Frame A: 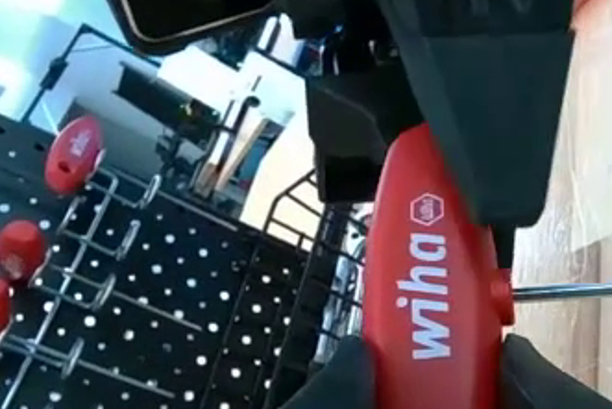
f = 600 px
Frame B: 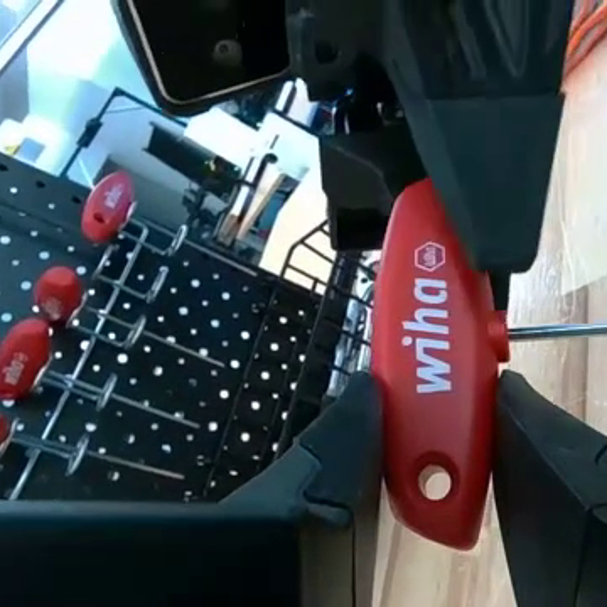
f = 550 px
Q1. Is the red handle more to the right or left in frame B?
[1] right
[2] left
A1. [2]

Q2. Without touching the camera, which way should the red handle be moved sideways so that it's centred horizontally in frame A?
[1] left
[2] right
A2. [2]

